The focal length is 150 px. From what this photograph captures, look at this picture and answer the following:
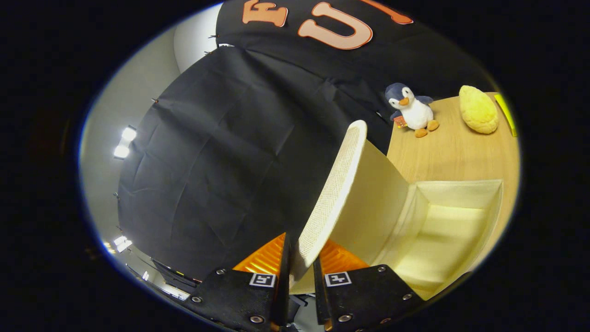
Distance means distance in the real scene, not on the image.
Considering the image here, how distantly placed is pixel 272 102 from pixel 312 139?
326mm

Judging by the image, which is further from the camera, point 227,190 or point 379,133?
point 379,133

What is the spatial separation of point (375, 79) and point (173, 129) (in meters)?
1.120

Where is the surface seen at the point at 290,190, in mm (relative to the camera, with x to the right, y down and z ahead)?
(-47, 116, 818)

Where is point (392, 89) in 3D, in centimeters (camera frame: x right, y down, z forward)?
(30.1, -30.4, 34.5)

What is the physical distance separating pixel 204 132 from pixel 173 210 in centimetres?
57.3

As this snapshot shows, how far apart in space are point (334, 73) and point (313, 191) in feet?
2.574

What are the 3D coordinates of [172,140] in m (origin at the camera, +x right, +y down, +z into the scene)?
(-0.705, -0.199, 0.603)

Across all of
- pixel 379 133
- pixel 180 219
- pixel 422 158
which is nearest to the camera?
pixel 422 158

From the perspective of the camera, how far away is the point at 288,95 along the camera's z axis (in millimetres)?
752

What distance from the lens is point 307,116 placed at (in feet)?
2.621

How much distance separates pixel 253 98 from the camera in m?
0.706

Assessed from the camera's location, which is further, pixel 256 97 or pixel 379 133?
pixel 379 133

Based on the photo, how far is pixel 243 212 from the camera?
77.3 cm

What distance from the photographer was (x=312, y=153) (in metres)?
0.817

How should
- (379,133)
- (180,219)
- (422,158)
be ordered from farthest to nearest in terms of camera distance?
(379,133) > (180,219) > (422,158)

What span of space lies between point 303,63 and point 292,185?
2.650 ft

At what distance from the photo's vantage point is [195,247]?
715 millimetres

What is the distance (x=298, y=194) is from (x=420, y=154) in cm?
64.3

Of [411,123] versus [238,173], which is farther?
[238,173]

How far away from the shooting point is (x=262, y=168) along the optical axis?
30.21 inches

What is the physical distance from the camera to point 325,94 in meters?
0.755

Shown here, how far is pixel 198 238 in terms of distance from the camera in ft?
2.353
